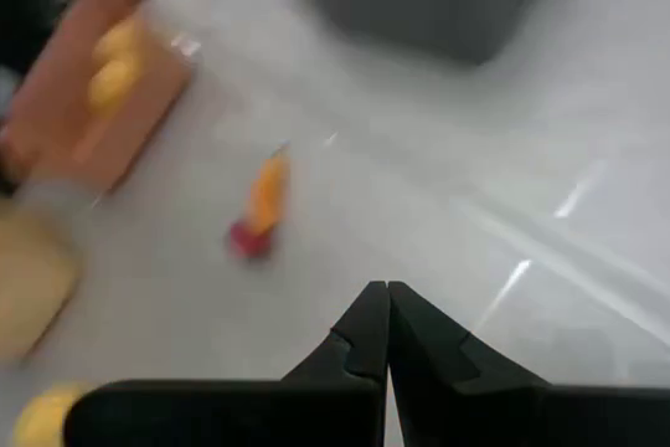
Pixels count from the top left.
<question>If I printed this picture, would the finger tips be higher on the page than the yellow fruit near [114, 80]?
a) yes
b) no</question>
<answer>b) no</answer>
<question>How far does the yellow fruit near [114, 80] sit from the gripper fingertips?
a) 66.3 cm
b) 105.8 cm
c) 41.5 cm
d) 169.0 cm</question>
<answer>c) 41.5 cm</answer>
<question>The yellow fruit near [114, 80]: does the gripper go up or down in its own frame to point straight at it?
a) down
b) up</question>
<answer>b) up</answer>
